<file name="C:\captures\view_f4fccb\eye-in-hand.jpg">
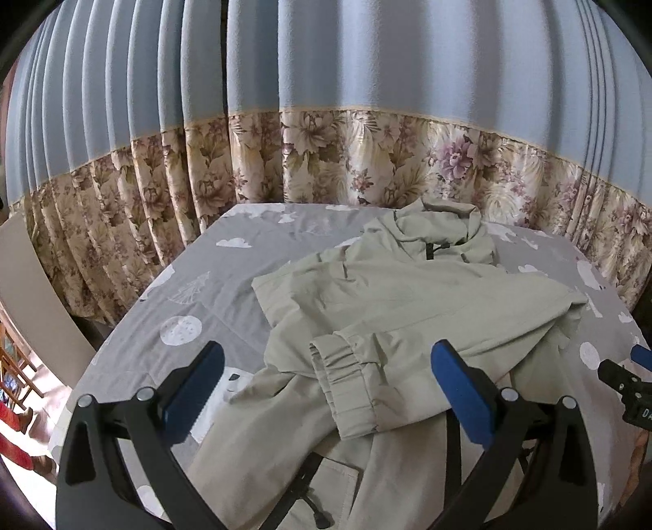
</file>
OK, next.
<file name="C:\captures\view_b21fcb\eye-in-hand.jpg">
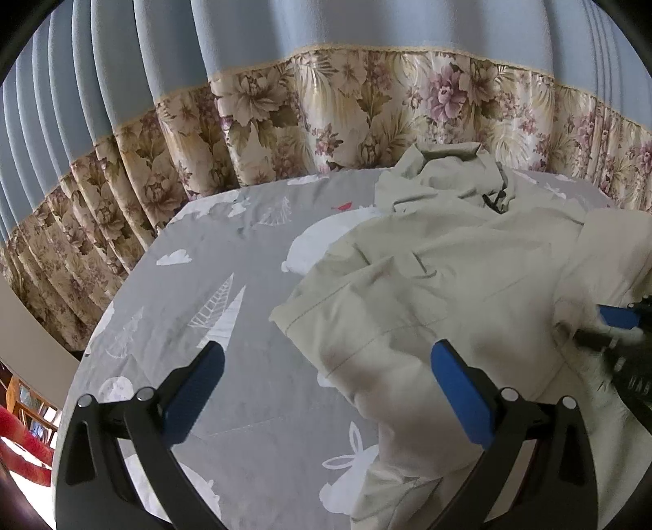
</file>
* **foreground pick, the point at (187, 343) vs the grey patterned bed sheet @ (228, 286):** The point at (187, 343).
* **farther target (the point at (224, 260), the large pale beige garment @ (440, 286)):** The point at (224, 260).
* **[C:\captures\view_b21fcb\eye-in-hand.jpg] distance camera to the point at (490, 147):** 48.0 cm.
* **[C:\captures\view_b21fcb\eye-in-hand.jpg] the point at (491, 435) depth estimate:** 5.1 cm.
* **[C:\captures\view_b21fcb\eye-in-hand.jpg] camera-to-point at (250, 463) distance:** 12.7 cm.
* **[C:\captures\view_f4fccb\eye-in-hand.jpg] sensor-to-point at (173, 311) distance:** 30.4 cm.
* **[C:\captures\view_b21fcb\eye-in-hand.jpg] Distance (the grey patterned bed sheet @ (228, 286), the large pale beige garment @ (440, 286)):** 21.7 cm.
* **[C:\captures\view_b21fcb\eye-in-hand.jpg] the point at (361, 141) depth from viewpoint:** 44.7 cm.
